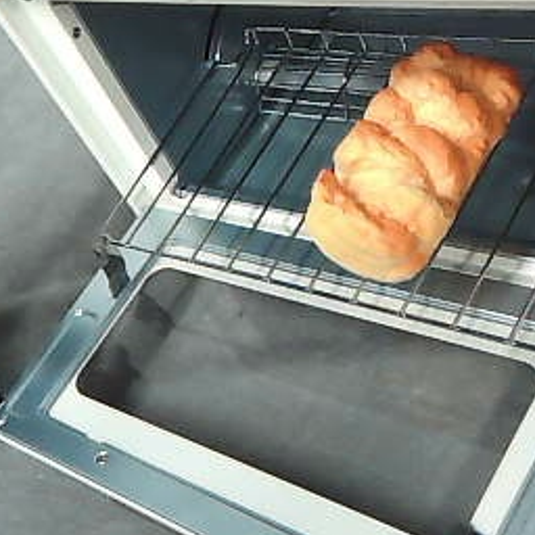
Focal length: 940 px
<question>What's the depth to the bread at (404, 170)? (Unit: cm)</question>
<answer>36.7cm</answer>
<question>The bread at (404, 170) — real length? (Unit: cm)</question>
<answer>9.6cm</answer>
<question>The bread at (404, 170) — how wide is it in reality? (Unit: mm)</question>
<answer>50mm</answer>
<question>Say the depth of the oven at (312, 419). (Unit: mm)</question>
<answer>473mm</answer>
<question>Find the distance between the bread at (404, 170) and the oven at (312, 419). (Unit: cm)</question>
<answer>15.1cm</answer>
